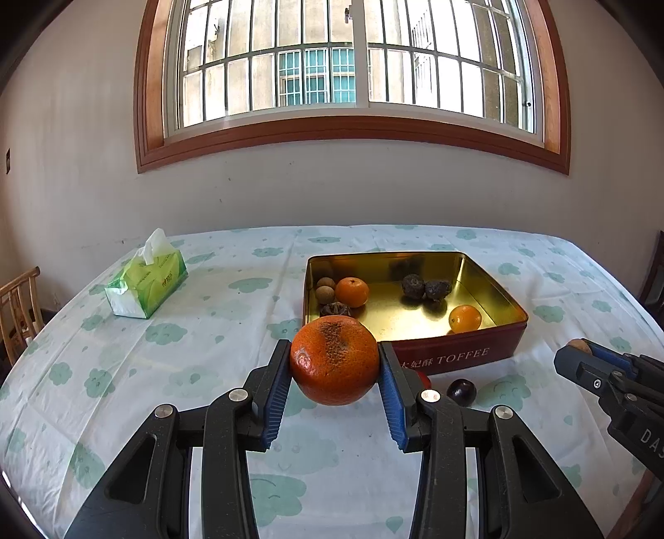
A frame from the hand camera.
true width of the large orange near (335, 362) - 0.038 m
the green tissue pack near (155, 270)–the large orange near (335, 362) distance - 0.370 m
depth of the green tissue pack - 0.333 m
